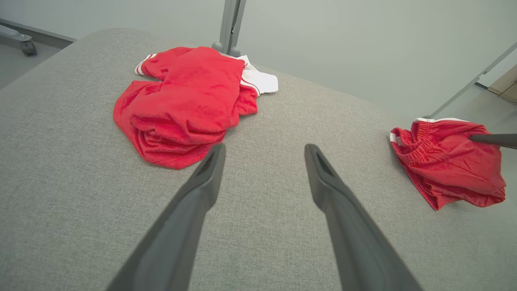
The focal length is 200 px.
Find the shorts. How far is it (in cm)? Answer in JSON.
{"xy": [448, 165], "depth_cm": 30.4}
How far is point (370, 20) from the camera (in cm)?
62.4
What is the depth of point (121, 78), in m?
0.30
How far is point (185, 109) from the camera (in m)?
0.23
